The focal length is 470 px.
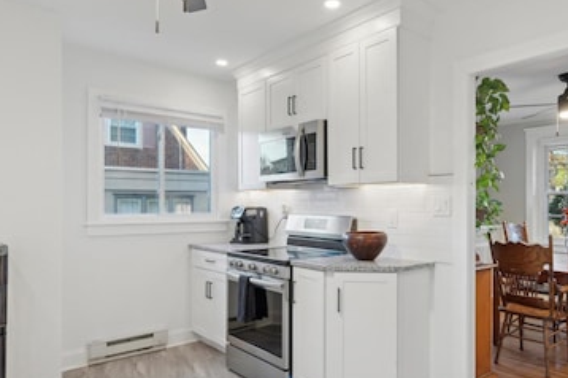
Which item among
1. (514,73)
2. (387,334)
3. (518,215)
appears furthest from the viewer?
(518,215)

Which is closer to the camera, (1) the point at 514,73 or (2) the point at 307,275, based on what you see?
(2) the point at 307,275

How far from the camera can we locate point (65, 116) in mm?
3865

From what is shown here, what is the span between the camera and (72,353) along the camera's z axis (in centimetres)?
376

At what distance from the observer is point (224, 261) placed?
12.6ft

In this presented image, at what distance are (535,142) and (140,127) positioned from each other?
16.5 ft

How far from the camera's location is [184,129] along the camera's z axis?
459cm

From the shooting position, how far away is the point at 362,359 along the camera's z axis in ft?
9.06

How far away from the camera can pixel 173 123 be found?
14.6 ft

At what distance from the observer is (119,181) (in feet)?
13.7

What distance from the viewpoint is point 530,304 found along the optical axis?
139 inches

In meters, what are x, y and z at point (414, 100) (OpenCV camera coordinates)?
(0.85, -0.56, 2.94)

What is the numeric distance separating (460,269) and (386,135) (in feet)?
3.09

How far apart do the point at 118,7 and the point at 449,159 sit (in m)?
2.33

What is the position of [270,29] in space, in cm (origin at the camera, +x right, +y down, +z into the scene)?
(-8, -114, 339)

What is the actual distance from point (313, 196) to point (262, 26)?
1.48m

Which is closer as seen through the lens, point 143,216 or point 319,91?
point 319,91

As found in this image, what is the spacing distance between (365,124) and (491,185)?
0.93 metres

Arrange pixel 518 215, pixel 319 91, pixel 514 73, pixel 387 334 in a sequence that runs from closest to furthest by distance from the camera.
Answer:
pixel 387 334 < pixel 319 91 < pixel 514 73 < pixel 518 215

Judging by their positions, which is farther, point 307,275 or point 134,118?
point 134,118

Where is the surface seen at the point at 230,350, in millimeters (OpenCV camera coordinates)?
(-395, 1236, 3569)

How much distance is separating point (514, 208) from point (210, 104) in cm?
443

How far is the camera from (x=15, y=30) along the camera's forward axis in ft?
10.1
